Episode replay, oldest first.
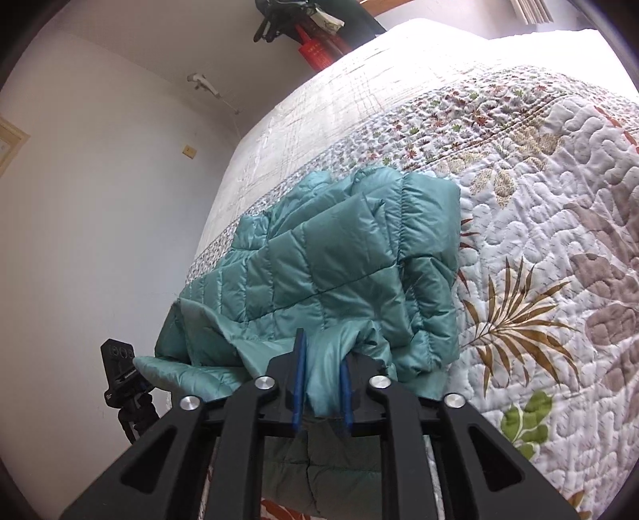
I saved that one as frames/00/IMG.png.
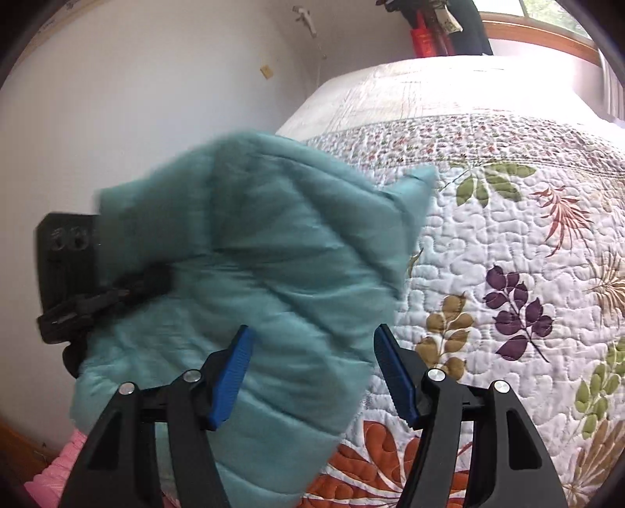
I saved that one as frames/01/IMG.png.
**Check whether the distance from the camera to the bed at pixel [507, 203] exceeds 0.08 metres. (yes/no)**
yes

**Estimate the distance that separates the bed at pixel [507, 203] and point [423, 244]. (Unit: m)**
0.105

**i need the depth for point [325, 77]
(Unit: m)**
1.411

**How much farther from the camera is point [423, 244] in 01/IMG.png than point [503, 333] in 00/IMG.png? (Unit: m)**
0.074

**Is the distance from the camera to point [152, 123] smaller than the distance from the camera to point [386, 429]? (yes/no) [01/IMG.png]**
no

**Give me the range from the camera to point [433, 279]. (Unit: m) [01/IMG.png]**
0.185

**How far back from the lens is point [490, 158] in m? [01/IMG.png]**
0.227

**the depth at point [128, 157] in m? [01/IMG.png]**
0.753

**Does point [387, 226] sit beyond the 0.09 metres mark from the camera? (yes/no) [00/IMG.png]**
yes

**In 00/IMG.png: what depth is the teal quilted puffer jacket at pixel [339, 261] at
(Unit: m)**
0.174

